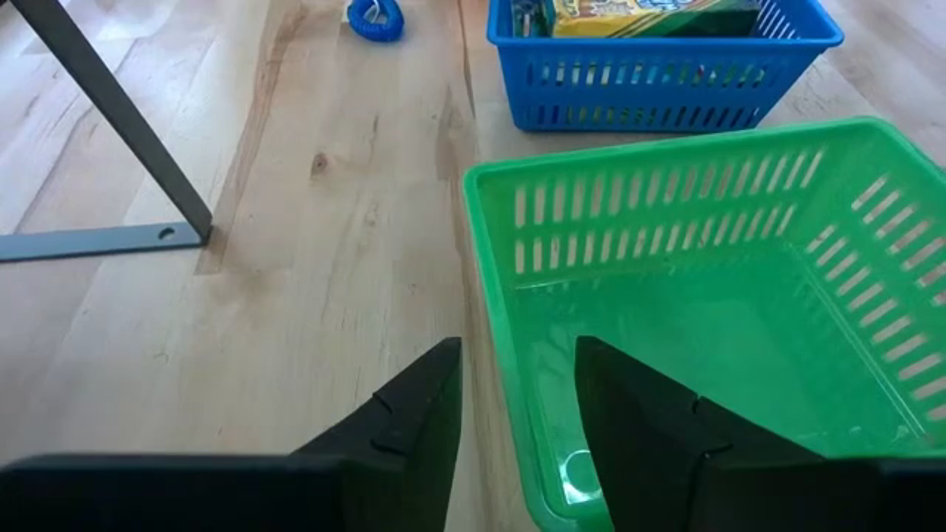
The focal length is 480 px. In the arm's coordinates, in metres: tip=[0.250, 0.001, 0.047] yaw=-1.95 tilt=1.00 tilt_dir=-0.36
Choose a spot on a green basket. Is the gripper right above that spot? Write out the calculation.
Green basket: at (733, 251)
Spot straight below the gripper: (520, 370)
Offset right in the picture ≈ 0.094 m
Offset up in the picture ≈ 0.074 m
Picture right, in the arm's axes = (cos(yaw), sin(yaw)) = (cos(-1.95), sin(-1.95)) = (-0.370, -0.929)
Picture up, in the arm's axes = (-sin(yaw), cos(yaw)) = (0.929, -0.370)
Move = offset right · picture right + offset up · picture up = 0.094 · (-0.370, -0.929) + 0.074 · (0.929, -0.370) = (0.034, -0.115) m
Target = tip + move = (0.250, 0.001) + (0.034, -0.115) = (0.284, -0.114) m
Distance to move = √(0.034² + (-0.115)²) = 0.120 m
Lined up (within 0.02 m)? 0.120 ≥ 0.02, so no
